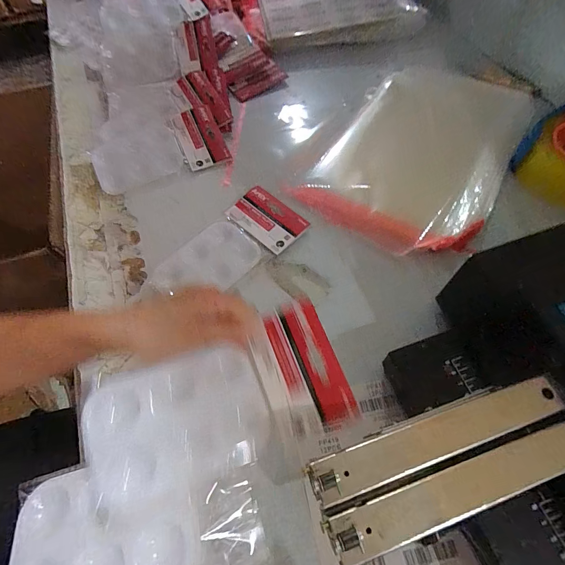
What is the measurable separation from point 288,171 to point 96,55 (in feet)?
1.42

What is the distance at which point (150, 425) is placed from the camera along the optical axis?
0.773ft

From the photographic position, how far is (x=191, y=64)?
55.4cm

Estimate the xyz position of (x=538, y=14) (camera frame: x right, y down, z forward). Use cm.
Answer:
(39.8, -41.6, 50.8)

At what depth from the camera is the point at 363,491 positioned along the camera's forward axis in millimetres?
200

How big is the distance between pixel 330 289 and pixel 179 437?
0.751ft

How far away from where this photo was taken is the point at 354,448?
0.694 ft

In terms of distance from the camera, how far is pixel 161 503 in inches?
8.76

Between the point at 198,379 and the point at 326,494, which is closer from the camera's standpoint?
the point at 326,494

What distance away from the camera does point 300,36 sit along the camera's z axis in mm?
579

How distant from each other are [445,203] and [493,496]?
13.39 inches

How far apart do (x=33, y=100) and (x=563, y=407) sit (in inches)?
33.29

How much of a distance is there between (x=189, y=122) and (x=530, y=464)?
1.846 feet

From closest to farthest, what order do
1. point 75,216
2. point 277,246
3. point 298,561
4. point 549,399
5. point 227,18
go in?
point 549,399
point 298,561
point 277,246
point 75,216
point 227,18

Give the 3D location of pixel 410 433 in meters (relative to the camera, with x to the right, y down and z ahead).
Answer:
(0.084, 0.100, 0.217)

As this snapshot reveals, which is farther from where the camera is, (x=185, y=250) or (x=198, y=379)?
(x=185, y=250)

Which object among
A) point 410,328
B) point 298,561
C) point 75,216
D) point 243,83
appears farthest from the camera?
point 243,83

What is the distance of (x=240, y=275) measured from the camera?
1.323ft

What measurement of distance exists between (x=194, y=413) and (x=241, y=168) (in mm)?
362

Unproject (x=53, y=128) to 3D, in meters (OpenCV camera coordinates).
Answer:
(-0.407, -0.274, 0.580)

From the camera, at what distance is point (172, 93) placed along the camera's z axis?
51.9 cm

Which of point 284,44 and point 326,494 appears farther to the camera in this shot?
point 284,44

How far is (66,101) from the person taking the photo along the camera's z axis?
0.62m
